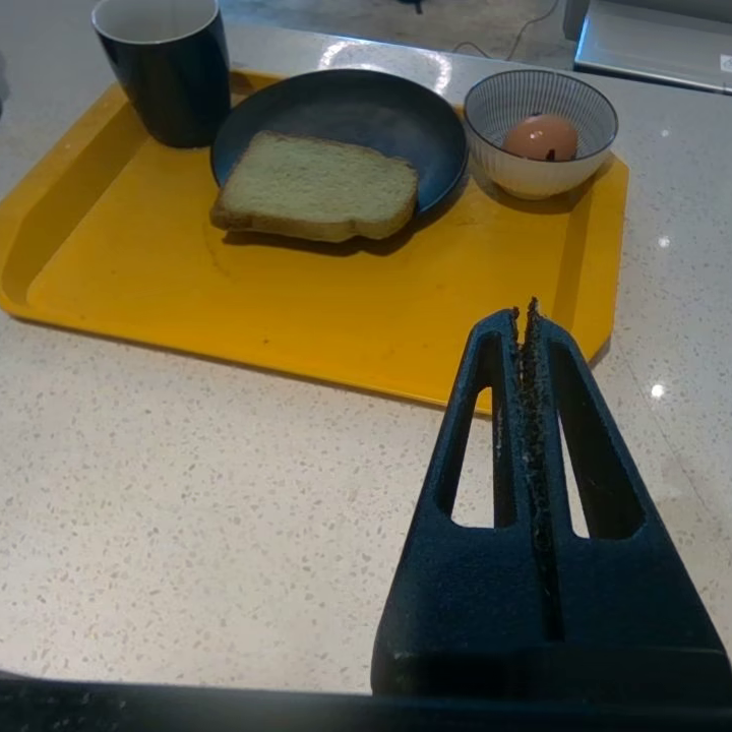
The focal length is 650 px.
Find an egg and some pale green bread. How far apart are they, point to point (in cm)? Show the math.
Egg: pixel (540, 138), depth: about 49.5 cm
Pale green bread: pixel (314, 189), depth: about 46.6 cm
Gap across the image: about 17.3 cm
Depth gap = 49.5 - 46.6 = 2.9 cm
Total distance = sqrt(gap across the image^2 + depth gap^2) = sqrt(17.3^2 + 2.9^2) = 17.5 cm
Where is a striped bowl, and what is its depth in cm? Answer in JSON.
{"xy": [513, 95], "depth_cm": 51.2}
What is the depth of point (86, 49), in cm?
61.8
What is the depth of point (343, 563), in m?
0.35
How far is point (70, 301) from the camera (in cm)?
43.9
